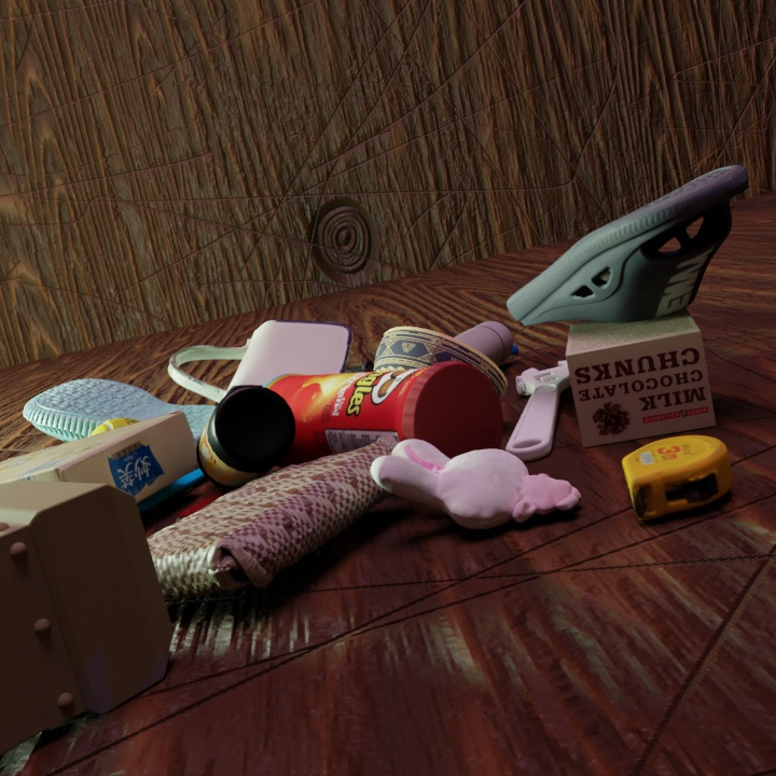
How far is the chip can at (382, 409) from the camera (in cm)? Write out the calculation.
Edge pixels: (294, 420), (502, 403)
True span parallel to the image plane ~ 16.0 cm
Span in the image = sqrt((502 - 294)**2 + (420 - 403)**2) = 209 px
Focal length ~ 990 px
Distance from the camera = focal length * true span / span in the image = 990 * 16.0 / 209 = 75.8 cm
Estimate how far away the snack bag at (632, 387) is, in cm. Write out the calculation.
Edge pixels: (571, 387), (707, 365)
True span parallel to the image plane ~ 11.2 cm
Span in the image = sqrt((707 - 571)**2 + (387 - 365)**2) = 138 px
Distance from the camera = focal length * true span / span in the image = 990 * 11.2 / 138 = 80.3 cm
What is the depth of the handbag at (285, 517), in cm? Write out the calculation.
Edge pixels: (152, 559), (394, 445)
True span parallel to the image plane ~ 16.6 cm
Span in the image = sqrt((394 - 152)**2 + (559 - 445)**2) = 268 px
Distance from the camera = focal length * true span / span in the image = 990 * 16.6 / 268 = 61.3 cm
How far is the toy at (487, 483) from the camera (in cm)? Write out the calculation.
Edge pixels: (369, 471), (580, 498)
True span parallel to the image plane ~ 13.0 cm
Span in the image = sqrt((580 - 369)**2 + (498 - 471)**2) = 213 px
Distance from the camera = focal length * true span / span in the image = 990 * 13.0 / 213 = 60.4 cm
